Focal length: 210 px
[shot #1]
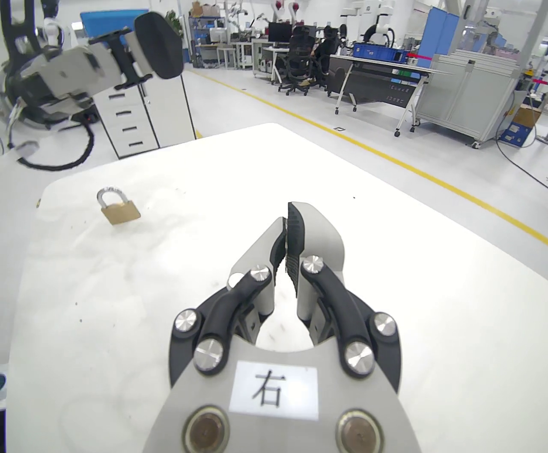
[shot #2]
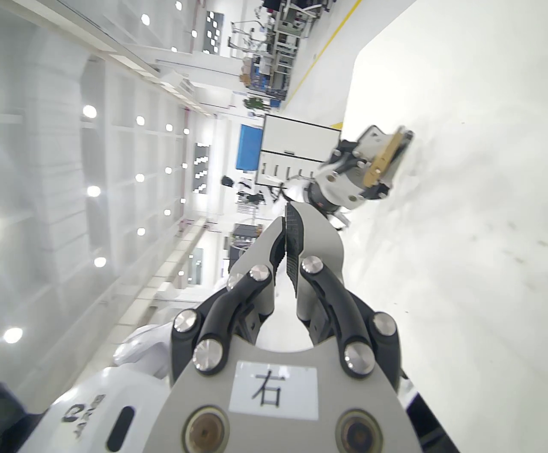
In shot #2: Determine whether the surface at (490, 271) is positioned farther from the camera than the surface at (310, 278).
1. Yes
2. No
1
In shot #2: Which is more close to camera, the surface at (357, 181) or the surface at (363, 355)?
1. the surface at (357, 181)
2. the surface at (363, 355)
2
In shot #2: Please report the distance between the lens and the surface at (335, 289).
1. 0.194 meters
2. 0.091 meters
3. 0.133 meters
2
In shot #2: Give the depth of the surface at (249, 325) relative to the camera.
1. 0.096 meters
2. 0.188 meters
1
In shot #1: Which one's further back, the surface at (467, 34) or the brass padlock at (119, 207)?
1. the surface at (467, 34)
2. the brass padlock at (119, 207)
1
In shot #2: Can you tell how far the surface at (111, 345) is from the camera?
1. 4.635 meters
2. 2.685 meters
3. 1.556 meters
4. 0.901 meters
1
